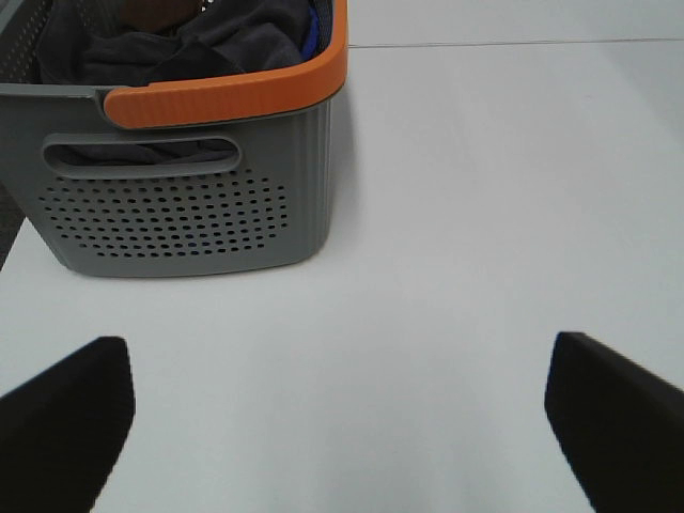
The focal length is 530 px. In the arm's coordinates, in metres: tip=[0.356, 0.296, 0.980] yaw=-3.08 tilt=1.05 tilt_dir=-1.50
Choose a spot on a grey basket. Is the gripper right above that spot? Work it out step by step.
Grey basket: at (250, 211)
Going straight down, the gripper lands: below the picture
Error right in the picture ≈ -0.063 m
Error up in the picture ≈ 0.205 m
Picture right, in the arm's axes = (cos(yaw), sin(yaw)) = (cos(-3.08), sin(-3.08)) = (-0.998, -0.062)
Picture up, in the arm's axes = (-sin(yaw), cos(yaw)) = (0.062, -0.998)
Move = error right * picture right + error up * picture up = -0.063 * (-0.998, -0.062) + 0.205 * (0.062, -0.998) = (0.076, -0.201) m
Target = tip + move = (0.356, 0.296) + (0.076, -0.201) = (0.432, 0.095) m
Length of the move = sqrt(0.076^2 + (-0.201)^2) = 0.215 m
Lined up (within 0.02 m)? 0.215 >= 0.02, so no
